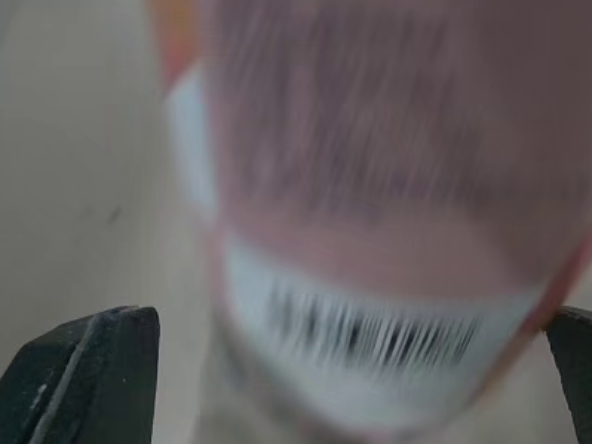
What is the depth value of the surface at (122, 383)?
Answer: Approx. 7.5 cm
For the log: distance between the surface at (236, 397) and the surface at (82, 403)?
Answer: Approx. 5.8 cm
Which of the surface at (349, 376) and the surface at (82, 403) is at the greater distance from the camera?
Answer: The surface at (349, 376)
dist the surface at (514, 306) to the surface at (426, 288)?
Answer: Approx. 2.2 cm
Depth to the surface at (426, 288), please.
Answer: Approx. 6.5 cm
what's the gap in depth from the surface at (514, 306) to the surface at (236, 397)
Answer: Approx. 3.8 cm
How much distance separates the camera from the surface at (94, 334)?
Answer: Approx. 7.4 cm
